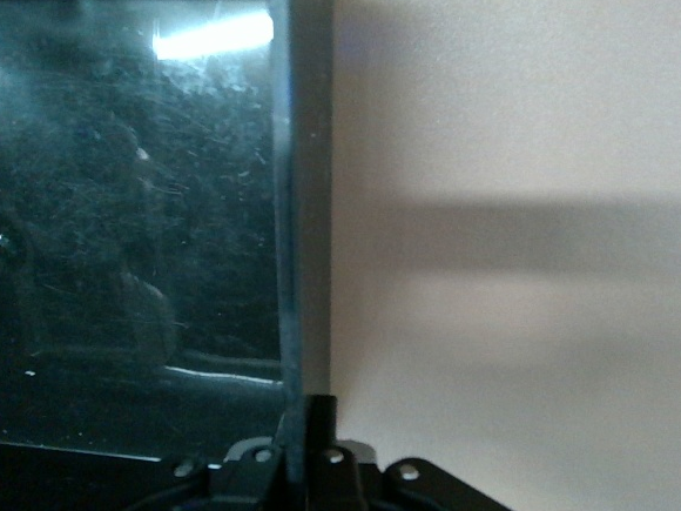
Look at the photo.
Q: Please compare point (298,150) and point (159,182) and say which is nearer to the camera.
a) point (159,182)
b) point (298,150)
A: b) point (298,150)
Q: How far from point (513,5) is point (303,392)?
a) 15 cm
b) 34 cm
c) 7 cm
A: a) 15 cm
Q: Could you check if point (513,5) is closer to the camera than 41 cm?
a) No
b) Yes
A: b) Yes
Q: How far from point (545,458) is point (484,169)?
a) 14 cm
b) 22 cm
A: a) 14 cm
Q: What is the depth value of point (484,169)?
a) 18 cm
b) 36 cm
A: a) 18 cm
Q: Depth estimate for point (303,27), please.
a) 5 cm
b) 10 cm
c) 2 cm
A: b) 10 cm
